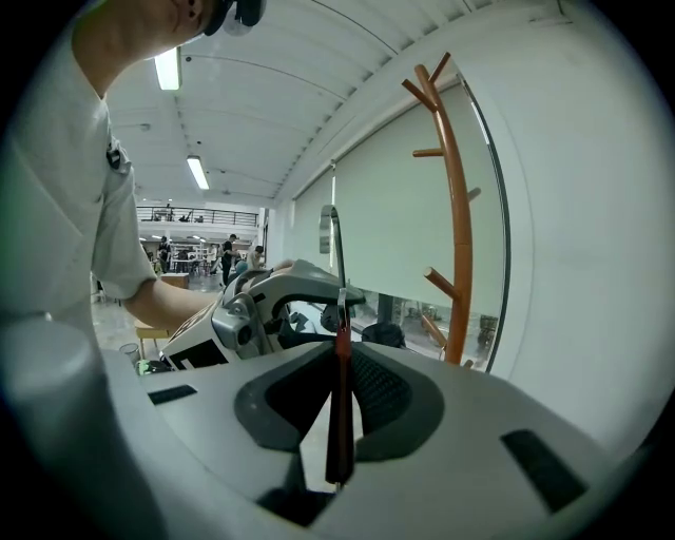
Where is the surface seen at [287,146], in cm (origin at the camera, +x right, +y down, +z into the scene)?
(-84.3, -186.2, 208.2)

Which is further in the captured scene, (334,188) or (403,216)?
(334,188)

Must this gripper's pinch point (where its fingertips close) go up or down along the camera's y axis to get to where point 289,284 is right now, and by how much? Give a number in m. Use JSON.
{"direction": "up", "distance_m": 0.035}

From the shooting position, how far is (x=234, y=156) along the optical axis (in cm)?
214.2

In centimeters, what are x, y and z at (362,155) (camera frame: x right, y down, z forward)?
(23.1, -121.1, 155.2)

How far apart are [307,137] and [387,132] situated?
129.5cm

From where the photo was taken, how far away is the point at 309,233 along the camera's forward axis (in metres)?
2.714

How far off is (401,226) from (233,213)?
18.603 feet

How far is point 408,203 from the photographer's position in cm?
113.8

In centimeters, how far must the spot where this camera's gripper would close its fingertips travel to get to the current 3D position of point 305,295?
5.7

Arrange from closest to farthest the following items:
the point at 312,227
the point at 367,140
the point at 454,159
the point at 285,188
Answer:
the point at 454,159
the point at 367,140
the point at 312,227
the point at 285,188

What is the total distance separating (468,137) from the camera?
0.693 m

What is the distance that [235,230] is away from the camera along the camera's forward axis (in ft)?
15.840

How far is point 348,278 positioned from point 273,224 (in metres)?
3.512

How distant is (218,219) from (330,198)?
4.855m

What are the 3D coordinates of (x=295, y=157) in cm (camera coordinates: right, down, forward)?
(-79.4, -187.6, 241.9)

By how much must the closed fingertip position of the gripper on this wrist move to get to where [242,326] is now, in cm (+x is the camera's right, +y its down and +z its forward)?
(-8.0, 0.1, 1.5)

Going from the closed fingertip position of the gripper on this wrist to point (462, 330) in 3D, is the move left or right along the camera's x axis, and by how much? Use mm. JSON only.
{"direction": "right", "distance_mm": 218}

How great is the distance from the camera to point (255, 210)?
4.898m

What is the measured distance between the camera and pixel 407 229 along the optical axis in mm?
1157

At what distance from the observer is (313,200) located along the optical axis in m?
2.593

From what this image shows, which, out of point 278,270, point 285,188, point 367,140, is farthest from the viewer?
point 285,188

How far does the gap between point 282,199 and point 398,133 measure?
11.148 ft

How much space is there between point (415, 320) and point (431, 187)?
111.6cm

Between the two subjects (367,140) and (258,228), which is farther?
(258,228)

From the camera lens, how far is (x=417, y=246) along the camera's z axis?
3.597 feet

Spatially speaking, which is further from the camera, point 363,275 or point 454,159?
point 363,275
